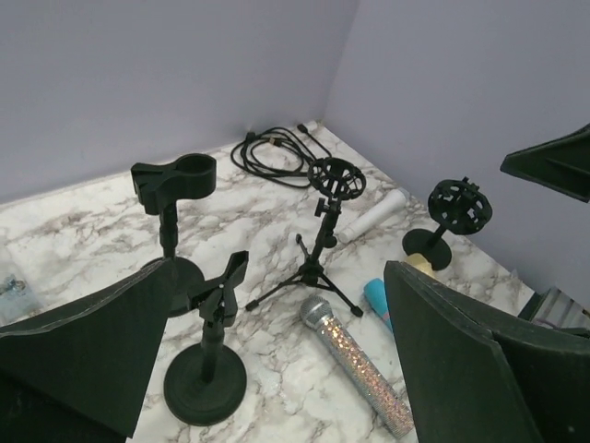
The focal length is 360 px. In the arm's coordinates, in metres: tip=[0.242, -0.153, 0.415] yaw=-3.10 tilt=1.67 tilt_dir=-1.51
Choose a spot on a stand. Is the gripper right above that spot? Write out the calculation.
Stand: pixel (335, 177)
Spot straight below the gripper: below the picture
Gap right in the picture ≈ 0.114 m
Gap up in the picture ≈ 0.351 m
Picture right, in the arm's axes = (cos(yaw), sin(yaw)) = (cos(-3.10), sin(-3.10)) = (-0.999, -0.042)
Picture up, in the arm's axes = (-sin(yaw), cos(yaw)) = (0.042, -0.999)
Move = gap right × picture right + gap up × picture up = 0.114 × (-0.999, -0.042) + 0.351 × (0.042, -0.999) = (-0.099, -0.355) m
Goal = tip + move = (0.242, -0.153) + (-0.099, -0.355) = (0.143, -0.508) m
Distance to move = √((-0.099)² + (-0.355)²) = 0.369 m
Lined up (within 0.02 m)? 0.369 ≥ 0.02, so no
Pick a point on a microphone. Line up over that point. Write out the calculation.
Microphone: pixel (316, 313)
Spot straight below the gripper: below the picture
Gap right in the picture ≈ 0.123 m
Gap up in the picture ≈ 0.212 m
Picture right, in the arm's axes = (cos(yaw), sin(yaw)) = (cos(-3.10), sin(-3.10)) = (-0.999, -0.042)
Picture up, in the arm's axes = (-sin(yaw), cos(yaw)) = (0.042, -0.999)
Move = gap right × picture right + gap up × picture up = 0.123 × (-0.999, -0.042) + 0.212 × (0.042, -0.999) = (-0.114, -0.217) m
Goal = tip + move = (0.242, -0.153) + (-0.114, -0.217) = (0.128, -0.370) m
Distance to move = √((-0.114)² + (-0.217)²) = 0.245 m
Lined up before moving (within 0.02 m)? 0.245 ≥ 0.02, so no
